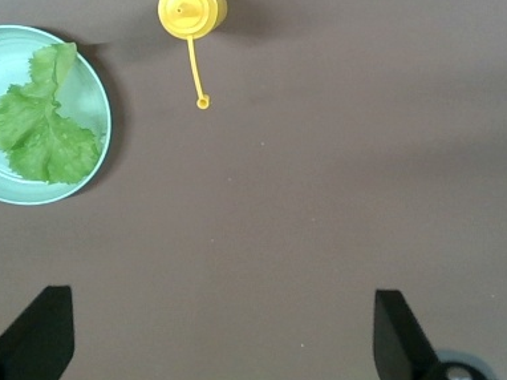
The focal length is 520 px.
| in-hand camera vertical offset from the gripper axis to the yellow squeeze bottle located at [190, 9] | up: 11.2cm |
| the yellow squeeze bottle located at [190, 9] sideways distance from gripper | left: 4.2cm |
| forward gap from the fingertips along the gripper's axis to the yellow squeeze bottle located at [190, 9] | 25.0cm |
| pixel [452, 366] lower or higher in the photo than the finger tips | lower |
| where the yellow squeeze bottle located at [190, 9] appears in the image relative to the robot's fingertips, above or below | above |
